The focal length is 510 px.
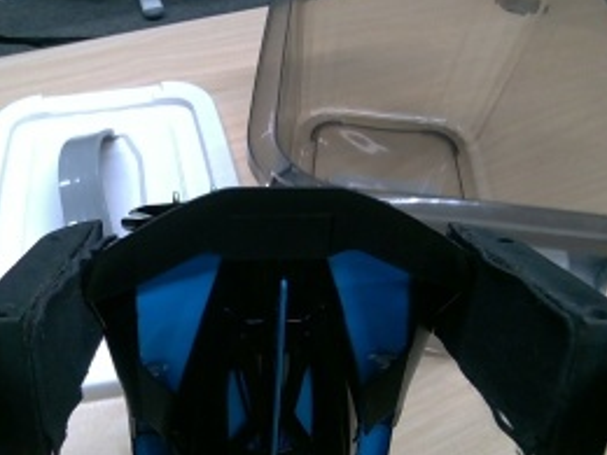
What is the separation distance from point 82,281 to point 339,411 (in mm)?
52

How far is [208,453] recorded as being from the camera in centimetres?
9.2

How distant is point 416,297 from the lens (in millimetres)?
90

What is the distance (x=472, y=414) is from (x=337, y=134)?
0.689 ft

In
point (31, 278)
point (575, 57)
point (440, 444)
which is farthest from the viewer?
point (575, 57)

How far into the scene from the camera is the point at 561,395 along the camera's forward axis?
0.073m

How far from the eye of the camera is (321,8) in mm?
337

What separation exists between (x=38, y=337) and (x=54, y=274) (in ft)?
0.039

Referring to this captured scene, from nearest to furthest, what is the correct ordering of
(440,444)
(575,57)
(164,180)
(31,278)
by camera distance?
(31,278)
(440,444)
(575,57)
(164,180)

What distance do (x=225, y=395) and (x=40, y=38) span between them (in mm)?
1754

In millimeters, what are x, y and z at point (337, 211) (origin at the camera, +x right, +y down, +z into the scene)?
(5, -2, 79)

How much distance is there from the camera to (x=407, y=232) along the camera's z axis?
0.272 ft

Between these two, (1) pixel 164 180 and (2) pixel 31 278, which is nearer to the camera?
(2) pixel 31 278

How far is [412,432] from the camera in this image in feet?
0.824

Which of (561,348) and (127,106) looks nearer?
(561,348)

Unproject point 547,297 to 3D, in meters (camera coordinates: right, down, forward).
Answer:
(0.034, 0.010, 0.076)

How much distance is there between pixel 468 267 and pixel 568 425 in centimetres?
2.7

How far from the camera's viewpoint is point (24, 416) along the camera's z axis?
64 mm

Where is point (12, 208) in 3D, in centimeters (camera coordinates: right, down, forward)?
(-18.5, -1.2, 30.0)

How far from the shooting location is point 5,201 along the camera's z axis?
30.3 centimetres

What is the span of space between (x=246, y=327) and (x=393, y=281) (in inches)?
1.03

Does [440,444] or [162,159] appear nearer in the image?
[440,444]

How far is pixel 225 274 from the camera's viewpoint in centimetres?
8.4
